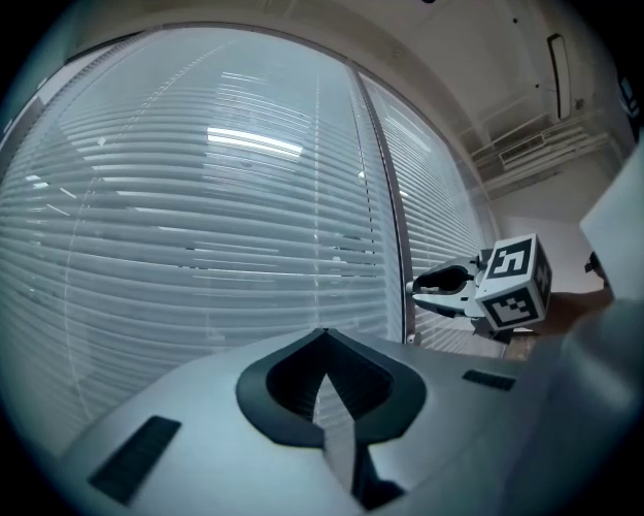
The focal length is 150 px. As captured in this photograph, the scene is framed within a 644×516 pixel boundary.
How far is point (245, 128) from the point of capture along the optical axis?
0.195 metres

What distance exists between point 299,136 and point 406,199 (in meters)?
0.273

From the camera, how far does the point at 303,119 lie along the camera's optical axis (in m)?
0.250

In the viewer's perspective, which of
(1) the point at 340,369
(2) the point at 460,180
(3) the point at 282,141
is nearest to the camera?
(1) the point at 340,369

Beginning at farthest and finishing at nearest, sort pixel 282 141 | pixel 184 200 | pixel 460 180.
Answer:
pixel 460 180 > pixel 282 141 > pixel 184 200

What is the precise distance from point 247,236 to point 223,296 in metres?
0.074

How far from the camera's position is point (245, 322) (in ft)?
0.515

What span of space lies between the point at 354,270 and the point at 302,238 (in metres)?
0.094

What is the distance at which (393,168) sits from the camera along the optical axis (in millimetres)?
320

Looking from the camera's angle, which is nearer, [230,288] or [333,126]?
[230,288]

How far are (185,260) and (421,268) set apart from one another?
411 millimetres

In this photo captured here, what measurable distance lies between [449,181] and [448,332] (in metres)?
0.692

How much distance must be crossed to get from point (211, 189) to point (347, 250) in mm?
206

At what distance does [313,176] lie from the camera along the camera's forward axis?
23.4cm

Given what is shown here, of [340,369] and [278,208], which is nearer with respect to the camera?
[340,369]

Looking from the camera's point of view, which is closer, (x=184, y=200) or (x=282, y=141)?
(x=184, y=200)

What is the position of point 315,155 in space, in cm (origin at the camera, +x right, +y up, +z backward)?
(-1.1, 18.1, -24.5)

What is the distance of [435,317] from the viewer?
314 millimetres

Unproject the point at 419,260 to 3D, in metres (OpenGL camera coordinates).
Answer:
(0.218, -0.006, -0.313)

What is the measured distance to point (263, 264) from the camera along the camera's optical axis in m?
0.178

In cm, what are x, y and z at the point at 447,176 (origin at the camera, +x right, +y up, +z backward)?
(61.2, 39.7, -58.2)

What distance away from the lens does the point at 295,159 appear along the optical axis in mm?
225

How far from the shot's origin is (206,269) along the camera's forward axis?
5.85 inches
